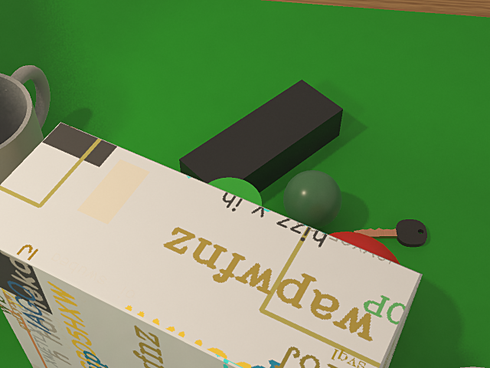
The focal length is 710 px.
Depth reading at the key at pixel (401, 233)? Measure in cm. A rough figure will do. Reply in plain English.
Maybe 48 cm.

Estimate how far from the lens the ball at pixel (312, 198) is. Measure in cm. A rough figure will do. Reply in plain English.
The camera is 46 cm from the ball at pixel (312, 198).

Judging from the image, how far is the block at pixel (268, 139) from the ball at pixel (312, 198)? Measure in cm. A rough figure will do. Reply in plain English.
About 7 cm, straight-line.

Checking: how far is the block at pixel (268, 139) from my camera right now? Measure in cm. A rough figure will do. Reply in plain English.
Approximately 50 cm.

Judge whether the spot at pixel (241, 110) lies more than 80 cm away from the camera.
no

